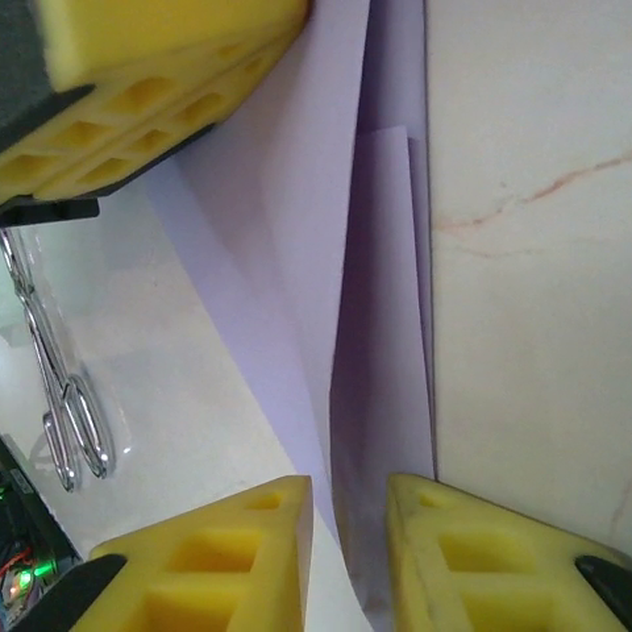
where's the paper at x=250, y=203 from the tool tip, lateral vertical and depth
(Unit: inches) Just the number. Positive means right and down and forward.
[-0.8, -1.8, 1.4]
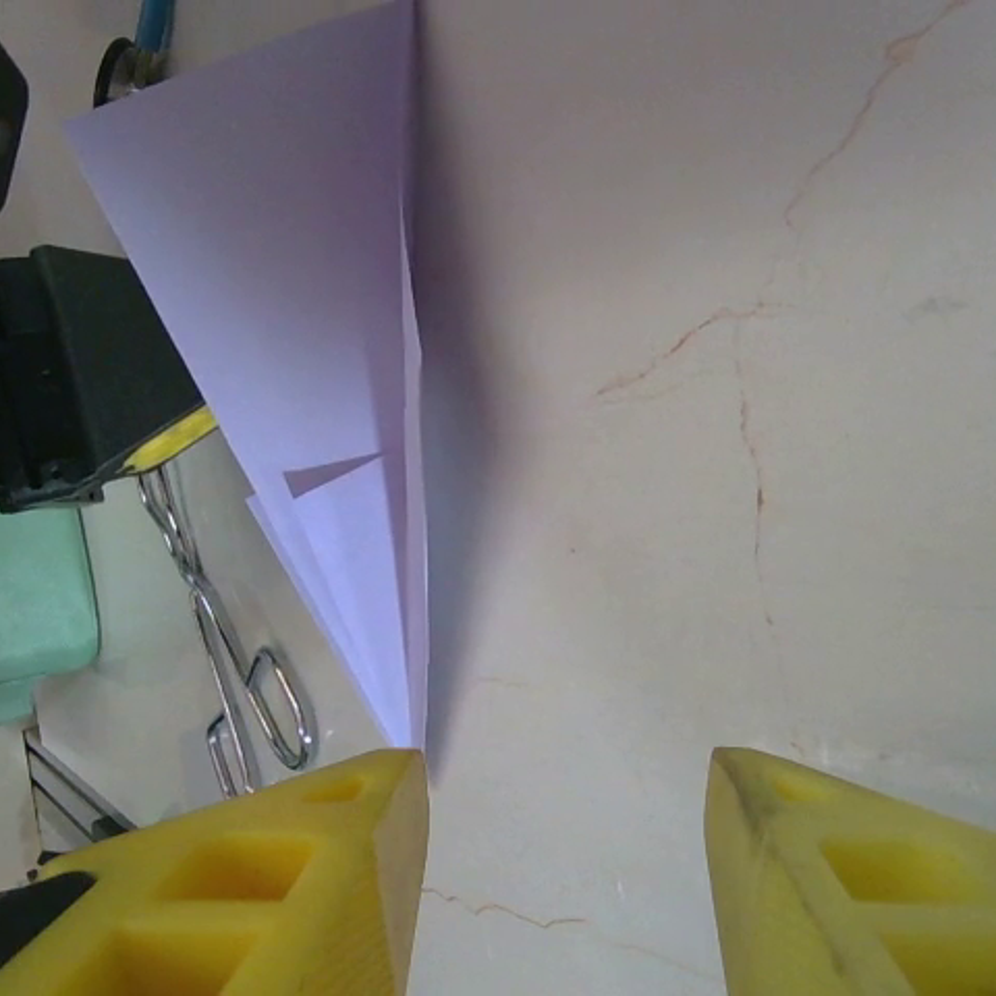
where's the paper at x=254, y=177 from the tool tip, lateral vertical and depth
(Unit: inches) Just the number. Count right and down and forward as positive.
[-2.9, -2.1, 5.4]
